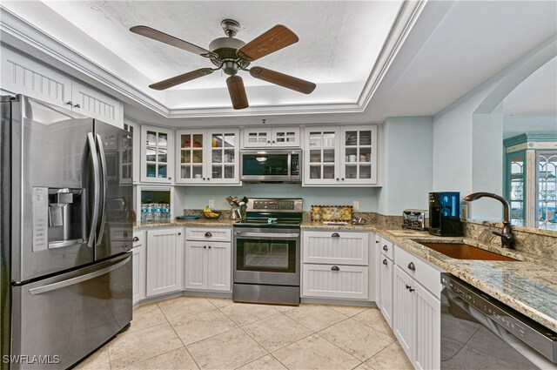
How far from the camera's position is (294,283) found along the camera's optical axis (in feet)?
9.29

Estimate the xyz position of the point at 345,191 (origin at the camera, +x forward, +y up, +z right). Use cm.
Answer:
(344, -8, 90)

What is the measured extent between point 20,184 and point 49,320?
837 mm

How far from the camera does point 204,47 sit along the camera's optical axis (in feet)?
6.77

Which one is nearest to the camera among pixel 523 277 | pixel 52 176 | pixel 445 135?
pixel 523 277

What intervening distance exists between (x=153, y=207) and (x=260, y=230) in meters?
1.50

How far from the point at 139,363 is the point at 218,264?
1.22 metres

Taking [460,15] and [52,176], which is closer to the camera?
[460,15]

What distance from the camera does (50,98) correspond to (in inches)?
70.3

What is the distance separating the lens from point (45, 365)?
1517 millimetres

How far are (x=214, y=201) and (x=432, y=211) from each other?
8.83 ft

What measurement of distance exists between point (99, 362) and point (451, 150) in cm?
345

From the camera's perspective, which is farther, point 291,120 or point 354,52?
point 291,120

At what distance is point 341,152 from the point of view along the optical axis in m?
3.20

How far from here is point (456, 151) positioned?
7.80ft

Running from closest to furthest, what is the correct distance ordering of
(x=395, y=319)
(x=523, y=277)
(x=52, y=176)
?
(x=523, y=277) < (x=52, y=176) < (x=395, y=319)

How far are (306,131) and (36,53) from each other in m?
2.50

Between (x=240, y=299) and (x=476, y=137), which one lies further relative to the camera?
(x=240, y=299)

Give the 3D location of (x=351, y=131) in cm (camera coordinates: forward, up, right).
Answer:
(320, 68, 91)

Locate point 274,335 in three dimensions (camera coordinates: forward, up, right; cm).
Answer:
(221, -131, -3)

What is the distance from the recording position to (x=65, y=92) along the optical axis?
189 cm

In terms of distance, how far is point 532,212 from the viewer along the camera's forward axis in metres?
3.72

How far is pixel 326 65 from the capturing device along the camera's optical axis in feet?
7.90
